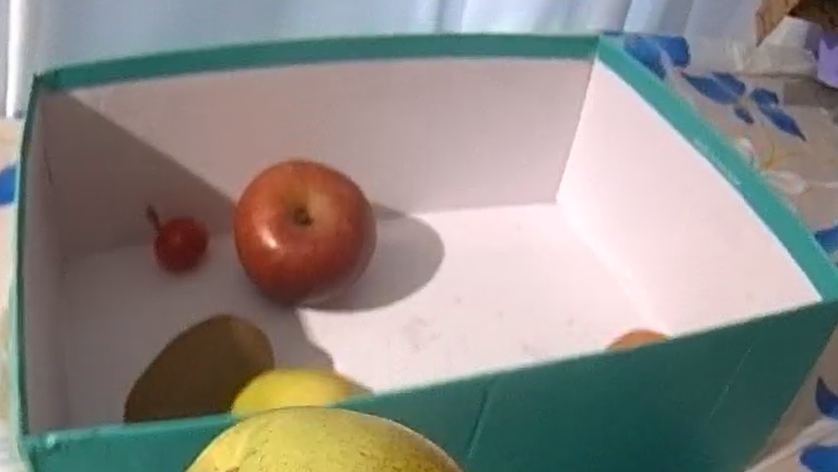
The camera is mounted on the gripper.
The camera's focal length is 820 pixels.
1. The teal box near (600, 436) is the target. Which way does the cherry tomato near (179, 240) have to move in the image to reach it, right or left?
Right.
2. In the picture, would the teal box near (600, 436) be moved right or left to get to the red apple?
Left.
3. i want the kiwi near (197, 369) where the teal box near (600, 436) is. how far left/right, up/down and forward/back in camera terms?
140 millimetres right, 20 millimetres down, 49 millimetres back.
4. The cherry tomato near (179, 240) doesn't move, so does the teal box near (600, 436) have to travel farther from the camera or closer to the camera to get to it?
Farther.
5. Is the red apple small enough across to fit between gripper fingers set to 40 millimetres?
No.
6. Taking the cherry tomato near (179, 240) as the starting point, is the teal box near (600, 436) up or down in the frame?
Down.
